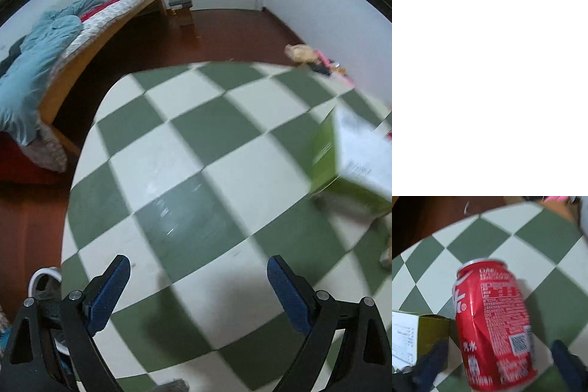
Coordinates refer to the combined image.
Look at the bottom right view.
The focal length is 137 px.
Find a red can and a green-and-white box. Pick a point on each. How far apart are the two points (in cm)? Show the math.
Red can: at (493, 328), depth ≈ 10.1 cm
Green-and-white box: at (412, 336), depth ≈ 11.8 cm
Difference across the image ≈ 8.7 cm
Depth difference = 11.8 - 10.1 = 1.7 cm
Straight-line distance = √(difference across the image² + depth difference²) = √(8.7² + 1.7²) = 8.9 cm
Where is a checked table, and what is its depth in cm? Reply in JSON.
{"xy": [555, 245], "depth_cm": 16.1}
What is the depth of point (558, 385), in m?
0.13
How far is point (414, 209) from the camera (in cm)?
99.6
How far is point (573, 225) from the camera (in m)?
0.16
